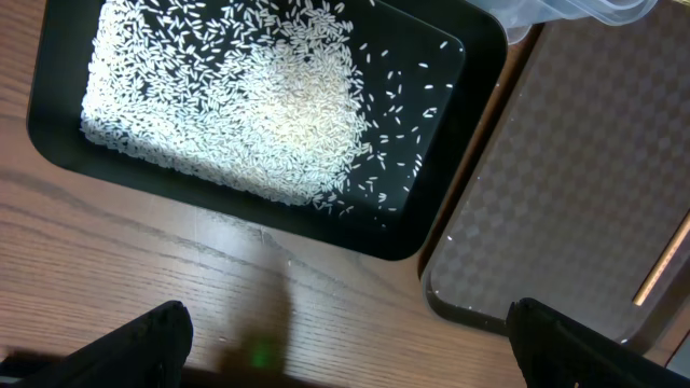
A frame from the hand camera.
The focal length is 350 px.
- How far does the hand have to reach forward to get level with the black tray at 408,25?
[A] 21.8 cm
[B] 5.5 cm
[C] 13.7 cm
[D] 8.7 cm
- A
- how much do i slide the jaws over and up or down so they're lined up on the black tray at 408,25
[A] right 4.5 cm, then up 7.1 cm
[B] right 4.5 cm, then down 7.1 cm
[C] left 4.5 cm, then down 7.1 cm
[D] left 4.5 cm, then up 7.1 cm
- A
